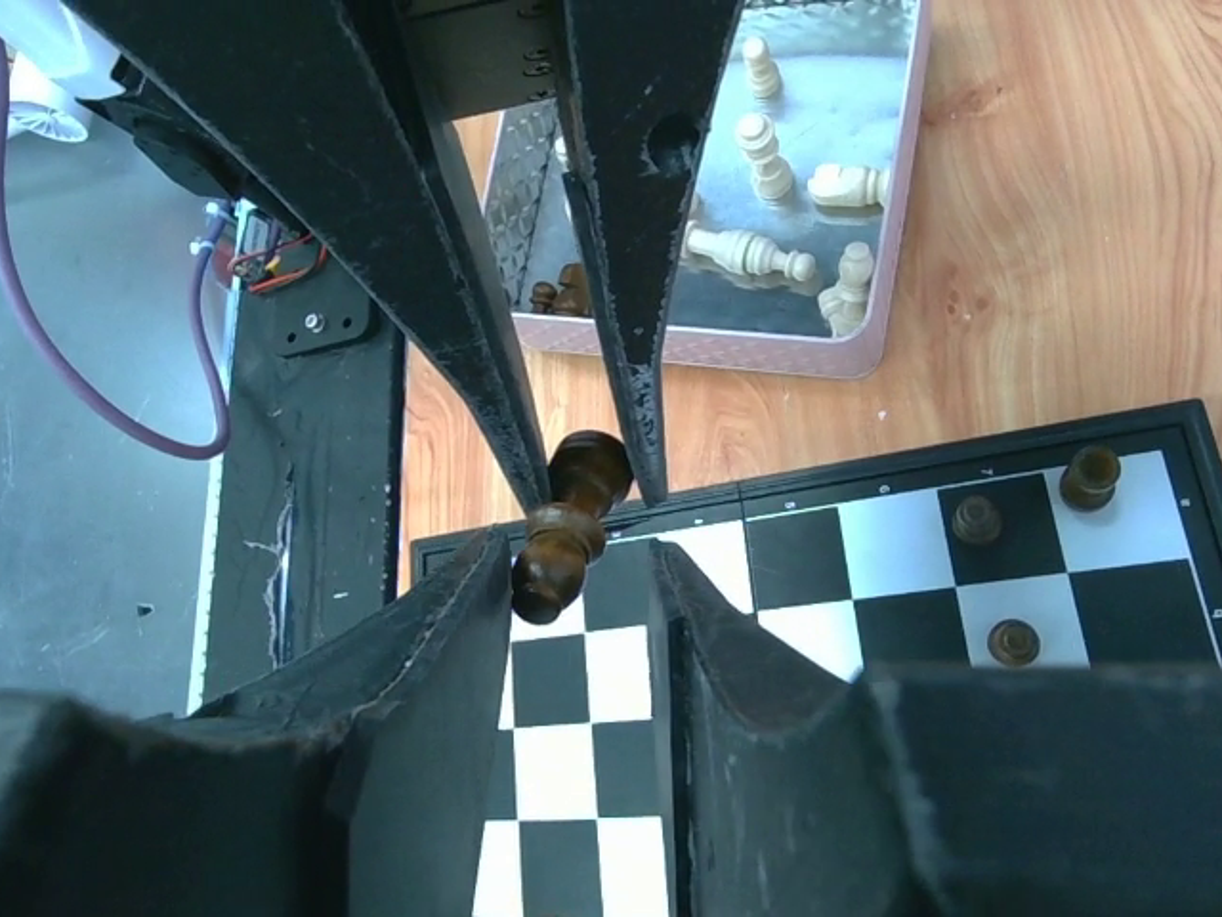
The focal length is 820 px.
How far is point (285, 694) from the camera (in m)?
0.075
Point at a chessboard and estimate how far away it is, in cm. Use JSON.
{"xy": [1119, 583], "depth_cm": 26.6}
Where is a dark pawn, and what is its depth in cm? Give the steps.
Pixel: (590, 476)
Edge pixels: (530, 512), (604, 544)
Apparent size = √((604 - 530)² + (544 - 512)²) = 81 px
Actual size ≈ 1.4 cm
Depth = focal length · actual size / apparent size = 820 · 1.4 / 81 = 14.2 cm
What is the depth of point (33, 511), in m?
0.538
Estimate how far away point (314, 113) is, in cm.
8.4
